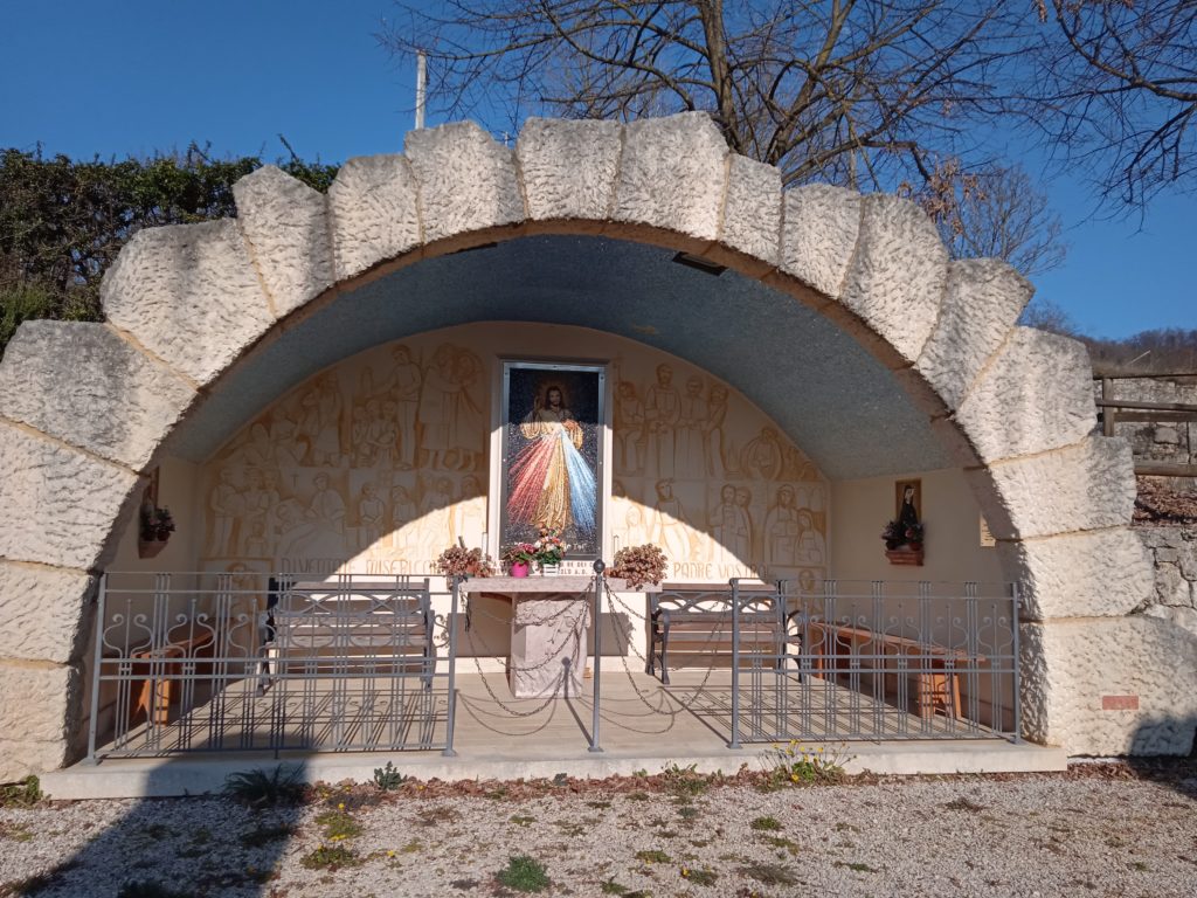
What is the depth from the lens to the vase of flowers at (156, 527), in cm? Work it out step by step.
Edge pixels: (152, 503), (149, 558)
Physical size across the view: about 40.6 cm
Apparent size = sqrt((152 - 149)^2 + (558 - 503)^2) = 55 px
Focal length: about 900 px
Distance = focal length * physical size / apparent size = 900 * 40.6 / 55 = 664.4 cm
